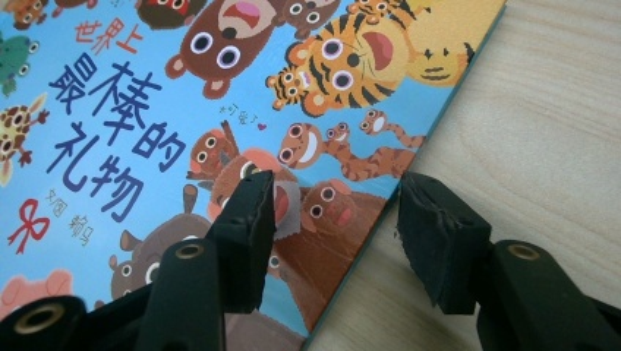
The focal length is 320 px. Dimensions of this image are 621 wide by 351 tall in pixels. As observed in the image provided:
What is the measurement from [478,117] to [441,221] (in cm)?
6.8

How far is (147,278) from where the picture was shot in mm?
110

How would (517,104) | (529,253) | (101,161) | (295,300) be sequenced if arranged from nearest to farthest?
(529,253), (295,300), (517,104), (101,161)

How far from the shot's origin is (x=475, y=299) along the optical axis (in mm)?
70

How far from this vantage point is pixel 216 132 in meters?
0.128

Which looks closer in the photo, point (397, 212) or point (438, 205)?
point (438, 205)

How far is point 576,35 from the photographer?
4.62 inches

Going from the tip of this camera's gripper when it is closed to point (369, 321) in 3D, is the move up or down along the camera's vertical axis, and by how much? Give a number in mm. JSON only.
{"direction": "down", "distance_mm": 44}

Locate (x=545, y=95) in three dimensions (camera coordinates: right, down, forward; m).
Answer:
(0.086, -0.029, 0.115)

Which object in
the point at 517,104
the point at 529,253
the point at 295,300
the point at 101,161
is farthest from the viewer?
the point at 101,161

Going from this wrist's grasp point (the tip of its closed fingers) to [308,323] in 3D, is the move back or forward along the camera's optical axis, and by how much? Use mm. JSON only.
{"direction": "back", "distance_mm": 21}

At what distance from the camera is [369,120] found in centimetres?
10.5

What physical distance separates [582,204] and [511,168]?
23mm

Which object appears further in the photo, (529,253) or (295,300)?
(295,300)

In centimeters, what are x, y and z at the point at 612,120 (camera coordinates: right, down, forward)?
(10.3, -1.8, 10.7)

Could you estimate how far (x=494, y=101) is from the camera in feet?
0.390

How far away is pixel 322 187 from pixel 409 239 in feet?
0.100

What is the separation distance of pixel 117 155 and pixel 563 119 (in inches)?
7.07

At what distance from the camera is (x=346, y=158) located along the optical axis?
0.337ft

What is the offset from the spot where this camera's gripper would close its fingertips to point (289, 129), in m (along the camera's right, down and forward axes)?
(-0.016, -0.023, 0.003)

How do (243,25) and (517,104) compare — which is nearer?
(517,104)

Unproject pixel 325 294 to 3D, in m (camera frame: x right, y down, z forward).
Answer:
(0.005, 0.035, 0.092)

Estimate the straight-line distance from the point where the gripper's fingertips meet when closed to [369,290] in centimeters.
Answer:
3.7

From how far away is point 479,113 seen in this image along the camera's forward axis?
0.391 ft

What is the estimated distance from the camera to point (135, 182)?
13.3 centimetres

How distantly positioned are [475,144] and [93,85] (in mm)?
188

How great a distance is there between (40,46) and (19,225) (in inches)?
4.44
